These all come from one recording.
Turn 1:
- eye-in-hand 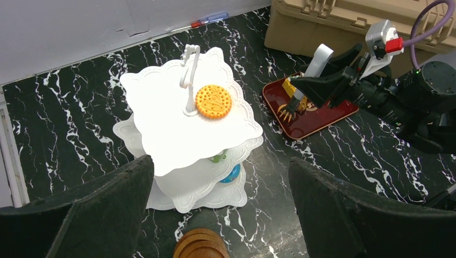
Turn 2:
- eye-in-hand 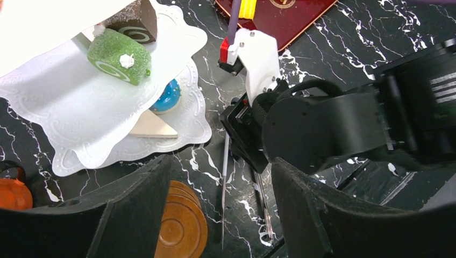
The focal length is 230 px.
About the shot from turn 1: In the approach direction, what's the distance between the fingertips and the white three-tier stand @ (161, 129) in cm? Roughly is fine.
10 cm.
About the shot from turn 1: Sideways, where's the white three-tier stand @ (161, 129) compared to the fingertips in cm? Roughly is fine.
Left 8 cm.
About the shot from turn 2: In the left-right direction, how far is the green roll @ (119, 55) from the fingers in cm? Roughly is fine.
Left 10 cm.
